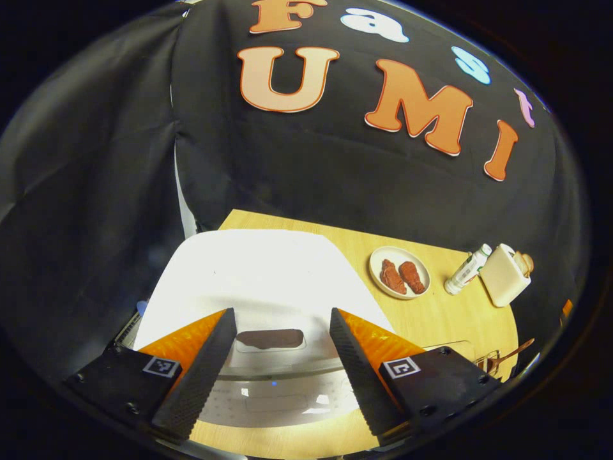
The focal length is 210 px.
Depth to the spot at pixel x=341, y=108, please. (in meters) 0.491 meters
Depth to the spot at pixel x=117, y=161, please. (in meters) 0.385 meters
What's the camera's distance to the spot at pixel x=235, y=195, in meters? 0.793 meters
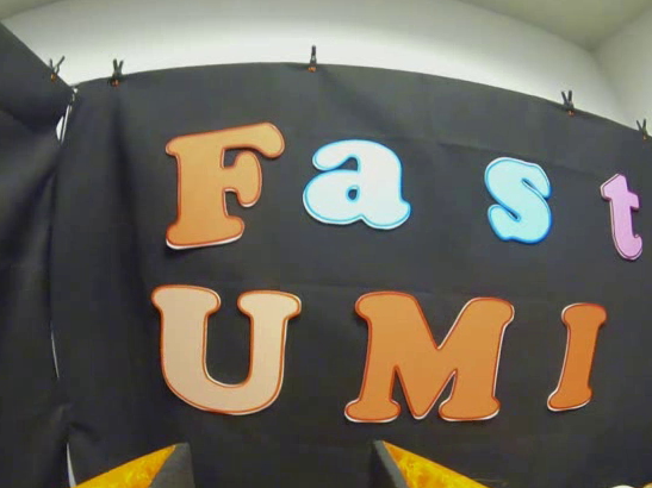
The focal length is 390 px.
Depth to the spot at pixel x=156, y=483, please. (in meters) 0.094 meters
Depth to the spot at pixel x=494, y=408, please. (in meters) 0.678 meters
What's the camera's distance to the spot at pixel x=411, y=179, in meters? 0.793 meters
